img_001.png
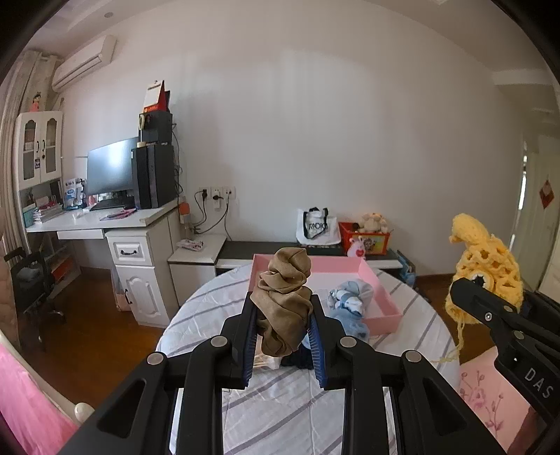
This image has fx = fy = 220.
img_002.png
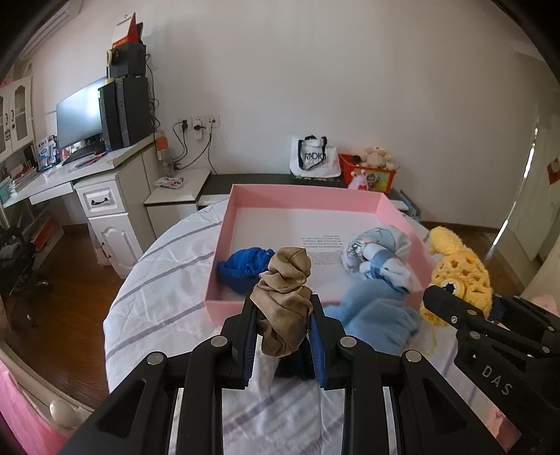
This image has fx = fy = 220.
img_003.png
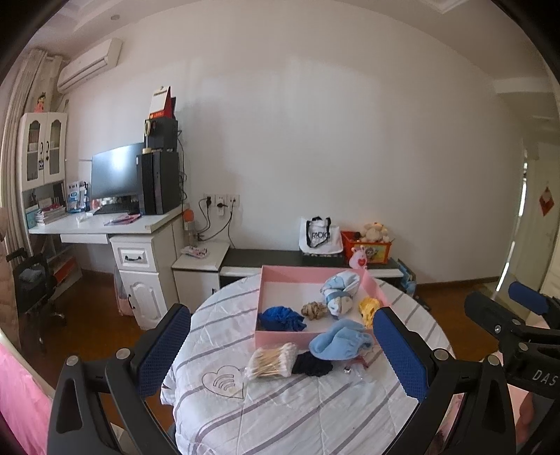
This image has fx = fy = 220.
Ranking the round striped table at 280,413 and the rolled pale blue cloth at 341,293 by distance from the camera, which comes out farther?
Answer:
rolled pale blue cloth
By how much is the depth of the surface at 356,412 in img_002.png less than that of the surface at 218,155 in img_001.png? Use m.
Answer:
1.4
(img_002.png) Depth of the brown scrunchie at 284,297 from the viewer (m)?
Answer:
0.1
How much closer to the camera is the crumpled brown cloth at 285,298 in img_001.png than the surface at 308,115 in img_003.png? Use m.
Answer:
1.1
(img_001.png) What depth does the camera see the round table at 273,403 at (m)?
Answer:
0.3
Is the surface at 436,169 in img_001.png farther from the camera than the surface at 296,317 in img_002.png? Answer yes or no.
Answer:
yes
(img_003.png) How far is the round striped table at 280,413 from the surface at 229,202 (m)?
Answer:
1.3
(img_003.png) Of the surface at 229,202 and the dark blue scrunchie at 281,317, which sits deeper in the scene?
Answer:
surface at 229,202
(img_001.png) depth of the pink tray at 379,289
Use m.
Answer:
0.5
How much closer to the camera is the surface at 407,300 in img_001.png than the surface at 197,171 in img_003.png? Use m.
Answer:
0.9
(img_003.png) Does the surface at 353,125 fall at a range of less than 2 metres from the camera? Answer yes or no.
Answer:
yes
